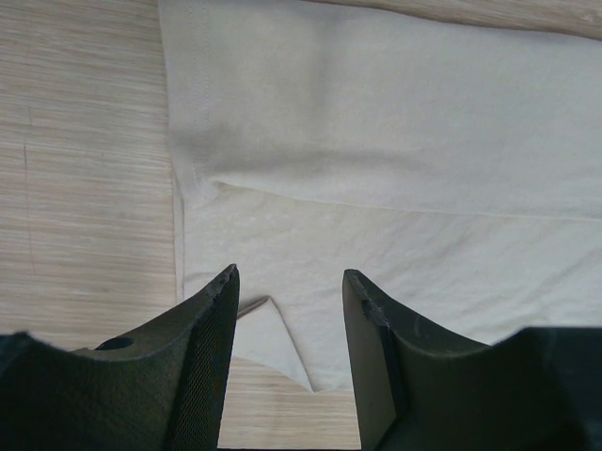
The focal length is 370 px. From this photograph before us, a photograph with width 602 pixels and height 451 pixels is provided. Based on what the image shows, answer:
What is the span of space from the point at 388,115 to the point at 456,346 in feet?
0.616

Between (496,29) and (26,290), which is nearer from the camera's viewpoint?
(496,29)

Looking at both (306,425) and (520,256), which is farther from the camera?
(306,425)

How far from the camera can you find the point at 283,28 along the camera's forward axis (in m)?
0.203

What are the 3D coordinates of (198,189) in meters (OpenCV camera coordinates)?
(-0.069, -0.026, 0.247)

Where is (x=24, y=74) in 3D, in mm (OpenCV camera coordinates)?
(-155, -85, 204)

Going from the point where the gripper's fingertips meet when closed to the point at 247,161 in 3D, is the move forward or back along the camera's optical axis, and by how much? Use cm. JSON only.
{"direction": "forward", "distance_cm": 9.0}

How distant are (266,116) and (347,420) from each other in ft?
1.101

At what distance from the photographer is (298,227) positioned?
26.8cm

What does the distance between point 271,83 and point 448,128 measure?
11.6 cm

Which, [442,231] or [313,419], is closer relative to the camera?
[442,231]

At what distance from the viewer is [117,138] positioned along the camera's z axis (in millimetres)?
226

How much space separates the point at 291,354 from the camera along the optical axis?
33.7 centimetres

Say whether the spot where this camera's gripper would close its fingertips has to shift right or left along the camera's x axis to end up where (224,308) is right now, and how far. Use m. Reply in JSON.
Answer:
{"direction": "left", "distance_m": 0.021}

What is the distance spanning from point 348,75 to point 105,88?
0.141m

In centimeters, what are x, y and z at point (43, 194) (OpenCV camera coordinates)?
(-17.0, -2.2, 24.0)

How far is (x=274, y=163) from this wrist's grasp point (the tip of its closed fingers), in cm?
11.1

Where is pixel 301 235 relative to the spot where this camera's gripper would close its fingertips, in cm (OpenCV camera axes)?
(0.3, -1.3, 12.3)

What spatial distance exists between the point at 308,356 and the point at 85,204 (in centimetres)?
22.4

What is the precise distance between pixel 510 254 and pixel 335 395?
21.5 centimetres

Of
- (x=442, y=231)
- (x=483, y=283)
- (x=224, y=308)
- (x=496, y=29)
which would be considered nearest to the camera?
(x=224, y=308)

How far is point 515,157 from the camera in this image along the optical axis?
25.1cm

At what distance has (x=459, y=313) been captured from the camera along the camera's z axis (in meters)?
0.325

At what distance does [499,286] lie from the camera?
0.312 m

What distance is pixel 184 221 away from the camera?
0.849 feet

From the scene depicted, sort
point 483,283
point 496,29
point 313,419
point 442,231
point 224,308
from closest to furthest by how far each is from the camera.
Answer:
1. point 224,308
2. point 496,29
3. point 442,231
4. point 483,283
5. point 313,419

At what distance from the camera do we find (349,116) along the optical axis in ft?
0.754
